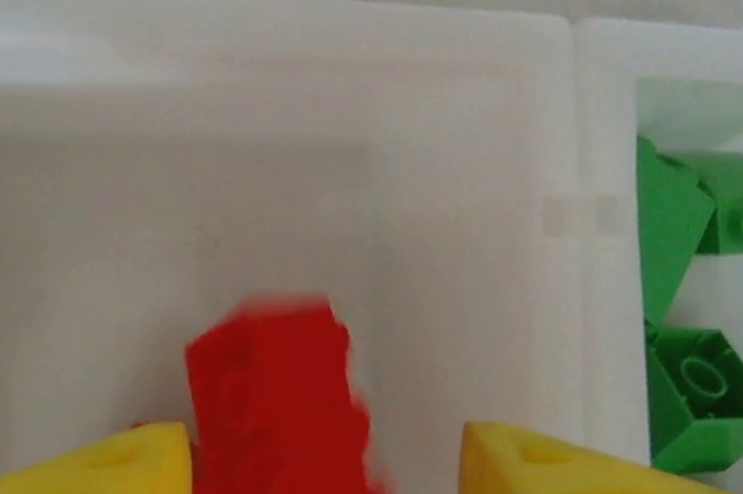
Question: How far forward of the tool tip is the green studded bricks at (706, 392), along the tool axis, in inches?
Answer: about 2.8 in

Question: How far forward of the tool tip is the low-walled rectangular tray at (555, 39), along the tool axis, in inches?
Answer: about 1.9 in

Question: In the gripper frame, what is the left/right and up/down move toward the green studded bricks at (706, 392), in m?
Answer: right: 0.107 m / down: 0.053 m

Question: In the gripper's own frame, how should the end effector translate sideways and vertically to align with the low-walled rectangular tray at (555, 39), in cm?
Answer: right: 4.0 cm / up: 4.9 cm

